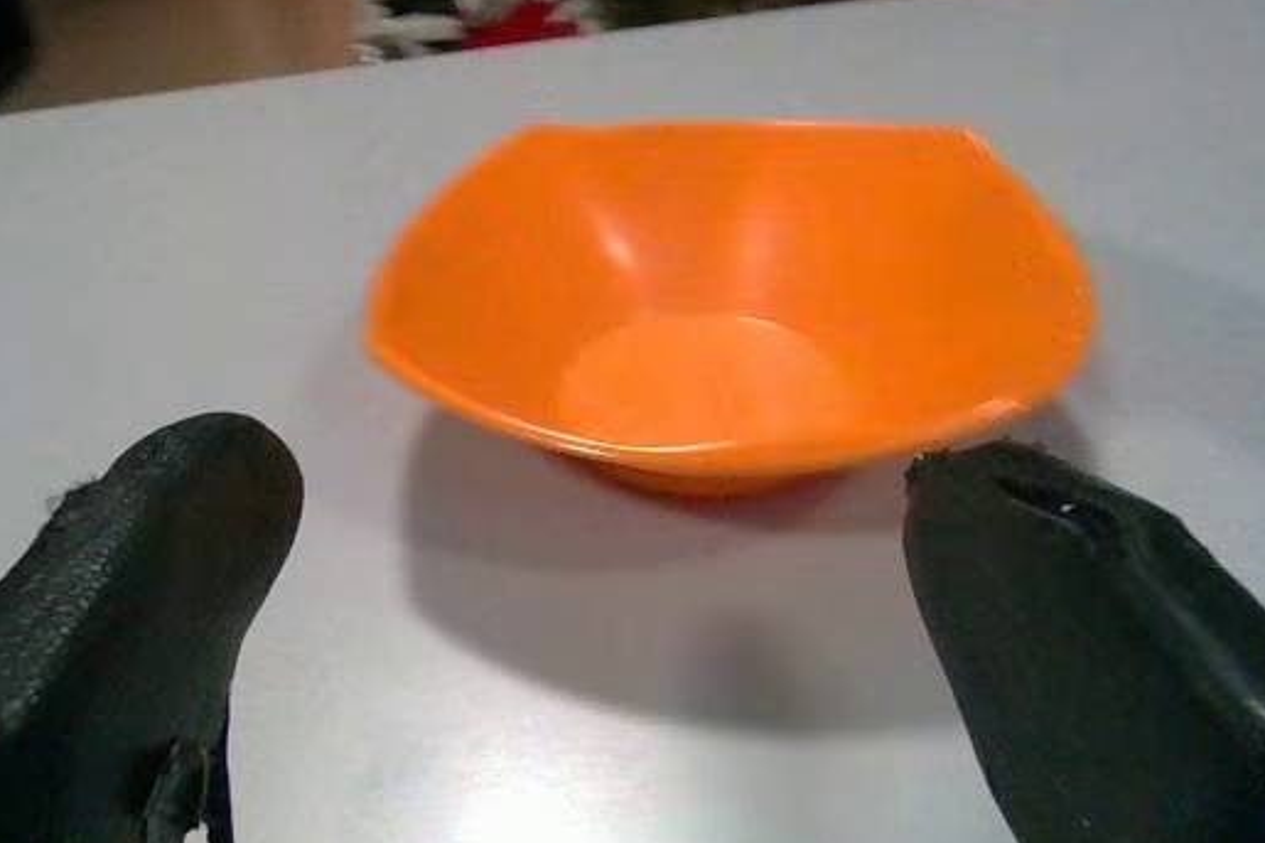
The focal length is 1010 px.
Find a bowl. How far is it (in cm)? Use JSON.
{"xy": [735, 293], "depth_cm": 35.2}
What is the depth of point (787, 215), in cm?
34.4
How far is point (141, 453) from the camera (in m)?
0.085
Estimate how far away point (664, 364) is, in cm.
33.7
